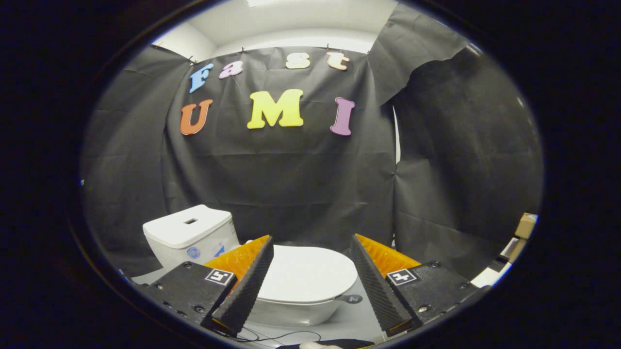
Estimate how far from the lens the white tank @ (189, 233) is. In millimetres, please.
Approx. 329 millimetres

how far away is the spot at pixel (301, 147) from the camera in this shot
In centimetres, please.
Approx. 102.8 centimetres

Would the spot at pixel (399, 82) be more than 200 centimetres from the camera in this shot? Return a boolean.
False

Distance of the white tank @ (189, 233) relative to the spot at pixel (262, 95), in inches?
Approx. 42.4 inches

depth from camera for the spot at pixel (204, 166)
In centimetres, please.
Approx. 98.6 centimetres

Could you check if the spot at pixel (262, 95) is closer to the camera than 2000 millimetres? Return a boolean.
True

